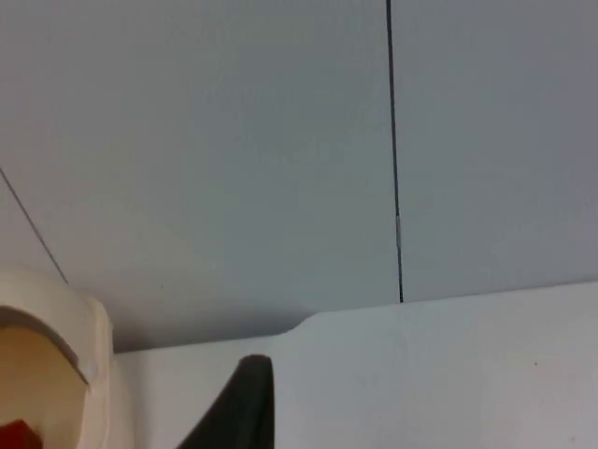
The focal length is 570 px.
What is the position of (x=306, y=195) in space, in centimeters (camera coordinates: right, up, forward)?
(0.9, 4.9, 61.7)

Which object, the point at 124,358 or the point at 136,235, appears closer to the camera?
the point at 136,235

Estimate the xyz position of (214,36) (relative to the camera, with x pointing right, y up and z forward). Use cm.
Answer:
(-7.3, 17.8, 49.9)

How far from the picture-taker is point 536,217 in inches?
25.41

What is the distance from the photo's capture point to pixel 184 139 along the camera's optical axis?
1.863 feet

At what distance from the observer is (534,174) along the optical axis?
605 millimetres

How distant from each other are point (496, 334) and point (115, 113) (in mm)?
486

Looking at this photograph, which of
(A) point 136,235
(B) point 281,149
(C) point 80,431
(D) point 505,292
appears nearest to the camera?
(C) point 80,431

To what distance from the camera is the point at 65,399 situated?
0.667 metres

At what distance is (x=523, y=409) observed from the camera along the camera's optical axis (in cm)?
59.5

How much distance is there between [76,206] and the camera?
0.621 m

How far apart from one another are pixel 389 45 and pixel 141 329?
481 mm

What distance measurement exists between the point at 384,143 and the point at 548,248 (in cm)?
25.6

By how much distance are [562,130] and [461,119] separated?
4.08 inches

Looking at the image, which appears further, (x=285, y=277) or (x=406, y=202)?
(x=285, y=277)

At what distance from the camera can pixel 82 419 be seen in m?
0.497

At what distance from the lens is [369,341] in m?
0.693

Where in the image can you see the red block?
[19, 436]
